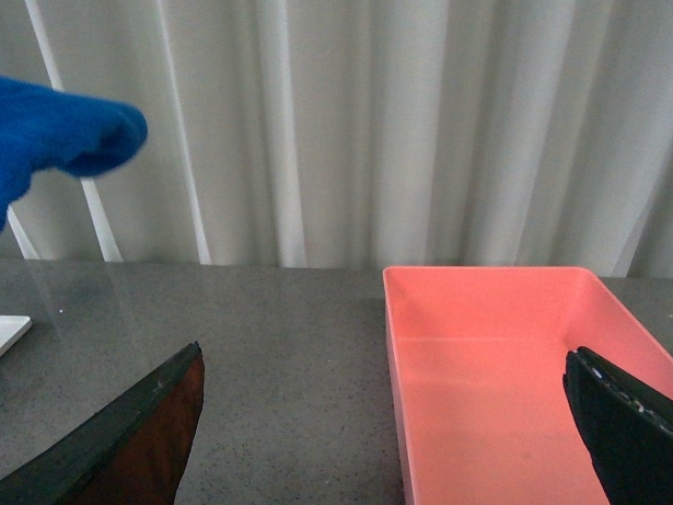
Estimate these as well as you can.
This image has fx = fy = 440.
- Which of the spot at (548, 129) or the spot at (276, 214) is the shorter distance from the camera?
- the spot at (548, 129)
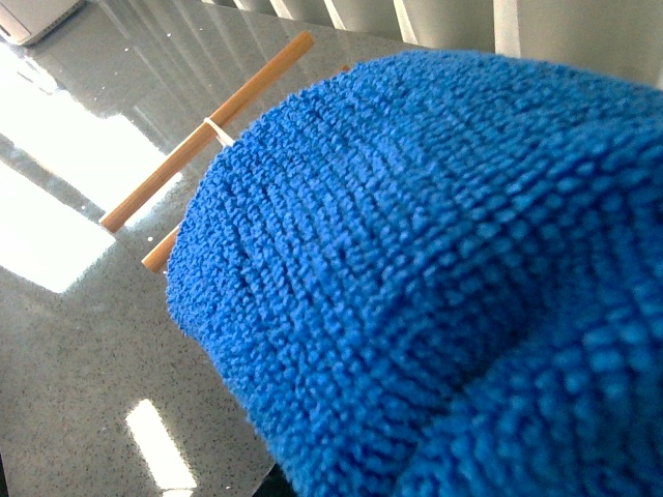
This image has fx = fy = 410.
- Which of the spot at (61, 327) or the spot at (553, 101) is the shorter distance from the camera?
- the spot at (553, 101)
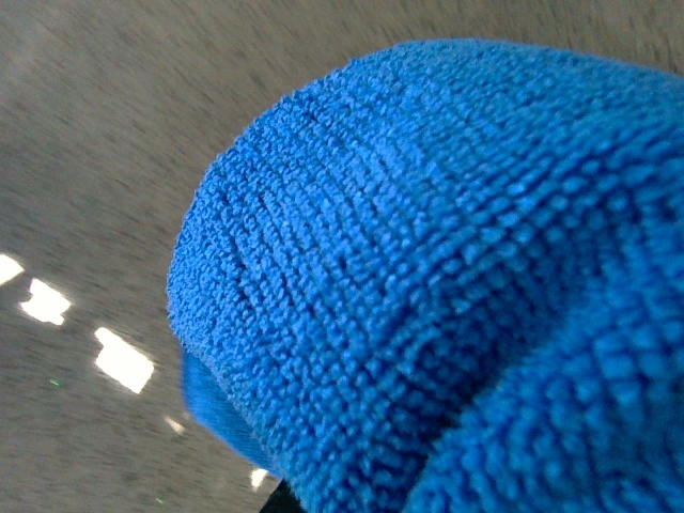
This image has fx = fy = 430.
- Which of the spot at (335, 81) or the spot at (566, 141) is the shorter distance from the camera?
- the spot at (566, 141)
